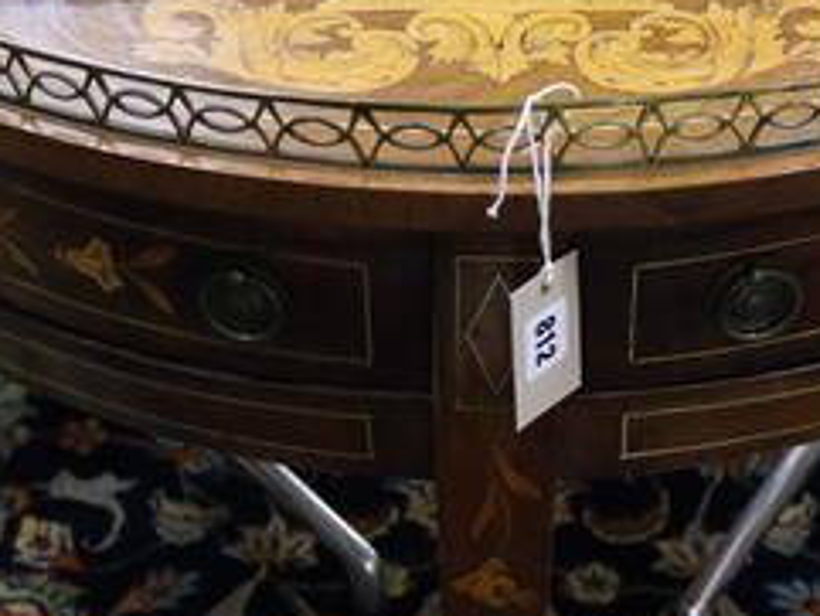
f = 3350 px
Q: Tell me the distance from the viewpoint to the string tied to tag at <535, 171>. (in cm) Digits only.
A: 137.6
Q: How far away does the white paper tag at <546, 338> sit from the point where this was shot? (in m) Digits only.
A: 1.420
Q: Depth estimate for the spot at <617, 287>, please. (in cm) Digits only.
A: 142.8
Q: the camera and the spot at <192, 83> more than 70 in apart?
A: no
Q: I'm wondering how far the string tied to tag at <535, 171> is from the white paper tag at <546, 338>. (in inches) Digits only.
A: 3.2
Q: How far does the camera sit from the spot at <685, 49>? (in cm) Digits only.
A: 145.9
